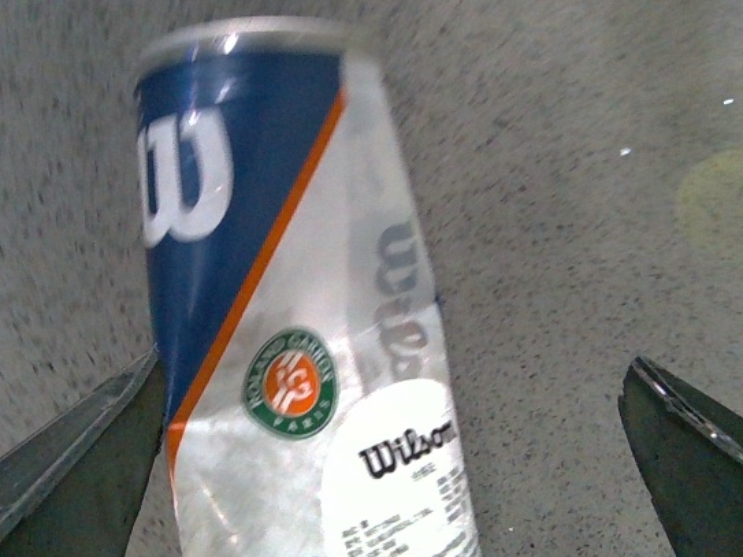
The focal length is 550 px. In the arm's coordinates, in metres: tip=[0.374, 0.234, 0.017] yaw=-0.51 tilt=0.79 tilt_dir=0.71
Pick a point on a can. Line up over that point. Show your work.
Can: pixel (315, 452)
Going straight down, the gripper lands at: (329, 366)
Gap right in the image ≈ -0.003 m
Gap up in the image ≈ -0.020 m
Image right, in the arm's axes = (cos(yaw), sin(yaw)) = (cos(-0.51), sin(-0.51)) = (0.873, -0.488)
Image up, in the arm's axes = (-sin(yaw), cos(yaw)) = (0.488, 0.873)
Move = gap right * image right + gap up * image up = -0.003 * (0.873, -0.488) + (-0.020) * (0.488, 0.873) = (-0.012, -0.016) m
New position = tip + move = (0.374, 0.234) + (-0.012, -0.016) = (0.362, 0.218) m
Distance to move = sqrt((-0.012)^2 + (-0.016)^2) = 0.02000 m
Lined up before moving (within 0.02 m)? 0.02000 >= 0.02, so no
